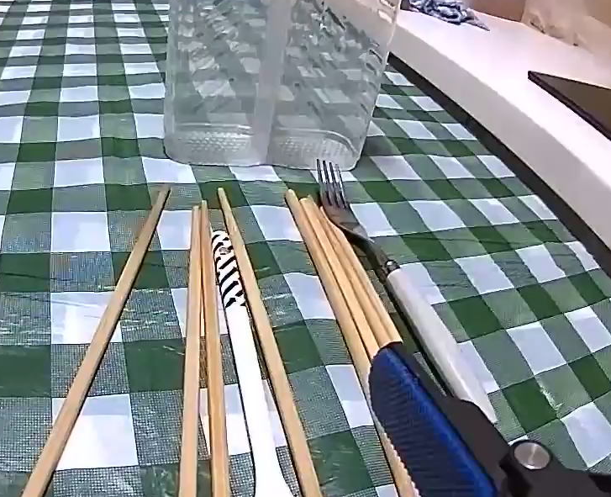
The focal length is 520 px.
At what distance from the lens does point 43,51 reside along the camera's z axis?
441 mm

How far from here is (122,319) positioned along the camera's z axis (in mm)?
220

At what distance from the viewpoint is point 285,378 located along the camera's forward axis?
0.213m

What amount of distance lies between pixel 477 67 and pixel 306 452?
424 mm

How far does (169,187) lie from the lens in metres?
0.303

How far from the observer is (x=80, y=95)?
37.6 cm

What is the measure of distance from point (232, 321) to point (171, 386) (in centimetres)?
4.4

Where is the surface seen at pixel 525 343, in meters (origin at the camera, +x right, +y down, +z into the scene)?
(0.126, 0.054, 0.269)

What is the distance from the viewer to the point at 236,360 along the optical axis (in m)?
0.216

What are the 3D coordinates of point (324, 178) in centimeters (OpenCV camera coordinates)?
(1.4, -4.7, 34.9)

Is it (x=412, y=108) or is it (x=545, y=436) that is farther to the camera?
(x=412, y=108)

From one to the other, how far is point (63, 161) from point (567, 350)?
0.333 metres

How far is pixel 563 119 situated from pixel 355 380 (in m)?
0.338

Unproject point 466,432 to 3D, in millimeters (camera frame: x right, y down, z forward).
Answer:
(30, 32, 84)

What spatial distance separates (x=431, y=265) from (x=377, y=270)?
0.039m

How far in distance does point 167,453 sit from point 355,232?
6.70 inches

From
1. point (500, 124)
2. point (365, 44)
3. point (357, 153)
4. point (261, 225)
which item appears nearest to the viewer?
point (261, 225)

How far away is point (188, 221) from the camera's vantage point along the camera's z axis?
0.283 metres

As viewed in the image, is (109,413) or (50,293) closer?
(109,413)

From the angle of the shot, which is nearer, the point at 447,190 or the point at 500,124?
the point at 447,190

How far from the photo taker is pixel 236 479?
17.7 centimetres

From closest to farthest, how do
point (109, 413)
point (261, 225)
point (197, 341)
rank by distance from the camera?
point (109, 413) < point (197, 341) < point (261, 225)

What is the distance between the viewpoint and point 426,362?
24.5 cm
